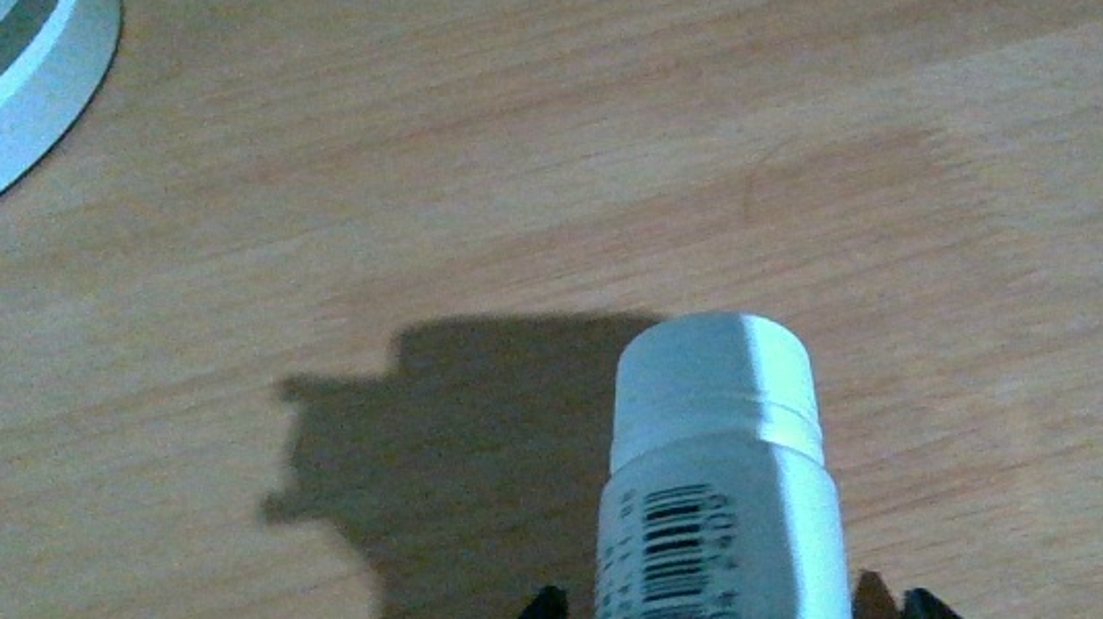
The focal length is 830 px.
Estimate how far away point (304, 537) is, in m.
0.125
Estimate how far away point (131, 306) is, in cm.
14.9
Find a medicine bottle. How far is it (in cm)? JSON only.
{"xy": [723, 613], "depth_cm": 8.4}
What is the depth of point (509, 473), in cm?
12.7
